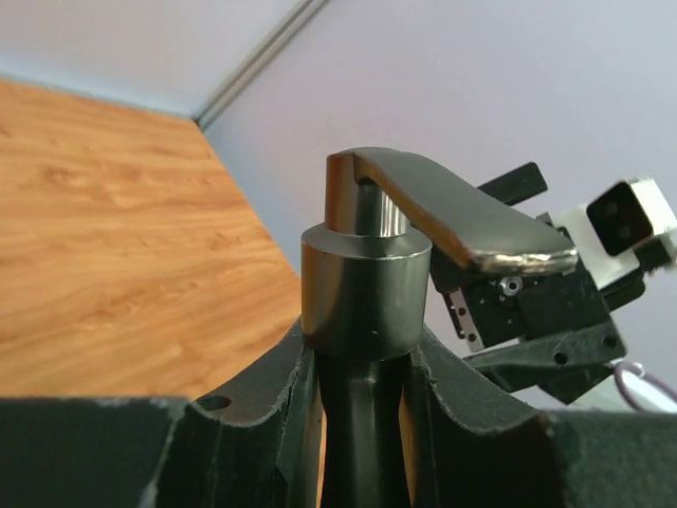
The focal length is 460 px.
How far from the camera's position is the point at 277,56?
0.907 m

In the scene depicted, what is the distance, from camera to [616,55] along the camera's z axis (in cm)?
68.7

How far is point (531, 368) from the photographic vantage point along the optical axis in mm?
259

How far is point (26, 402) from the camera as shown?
0.115 feet

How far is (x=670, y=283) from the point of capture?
0.692 m

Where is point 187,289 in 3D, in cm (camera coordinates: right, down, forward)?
(-20.2, 4.8, 62.7)

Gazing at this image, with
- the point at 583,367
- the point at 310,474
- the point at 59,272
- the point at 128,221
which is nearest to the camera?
the point at 310,474

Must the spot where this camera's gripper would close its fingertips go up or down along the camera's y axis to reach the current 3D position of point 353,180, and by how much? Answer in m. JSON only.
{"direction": "up", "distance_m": 0.034}

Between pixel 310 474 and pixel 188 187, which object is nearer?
pixel 310 474

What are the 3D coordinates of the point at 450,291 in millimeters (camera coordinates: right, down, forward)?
(82, 28, 333)

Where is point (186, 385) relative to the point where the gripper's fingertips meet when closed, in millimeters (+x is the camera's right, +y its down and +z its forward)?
(-180, 131, 380)

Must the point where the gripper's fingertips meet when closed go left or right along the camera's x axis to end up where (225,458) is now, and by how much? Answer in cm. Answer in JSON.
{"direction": "left", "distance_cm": 1.9}

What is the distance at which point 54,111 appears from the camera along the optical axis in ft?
2.093

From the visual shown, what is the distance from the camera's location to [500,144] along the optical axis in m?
0.766

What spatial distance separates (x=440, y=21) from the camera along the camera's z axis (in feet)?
2.571

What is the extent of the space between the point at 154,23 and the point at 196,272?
38.1 cm

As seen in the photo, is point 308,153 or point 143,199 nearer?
point 143,199

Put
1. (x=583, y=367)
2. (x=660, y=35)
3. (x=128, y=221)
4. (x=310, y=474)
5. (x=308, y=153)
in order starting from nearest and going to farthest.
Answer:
(x=310, y=474) < (x=583, y=367) < (x=128, y=221) < (x=660, y=35) < (x=308, y=153)

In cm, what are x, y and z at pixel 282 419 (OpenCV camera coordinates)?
(-0.8, 2.4, 6.6)

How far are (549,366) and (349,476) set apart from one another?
20.2 centimetres

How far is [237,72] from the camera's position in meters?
0.918

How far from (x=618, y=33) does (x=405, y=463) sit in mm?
815

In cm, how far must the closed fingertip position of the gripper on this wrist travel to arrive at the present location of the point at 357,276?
5.7

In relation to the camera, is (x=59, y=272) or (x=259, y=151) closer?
(x=59, y=272)

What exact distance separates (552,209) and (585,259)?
19.47 inches

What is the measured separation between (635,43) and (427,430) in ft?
2.712

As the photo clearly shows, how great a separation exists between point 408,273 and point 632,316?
30.86 inches
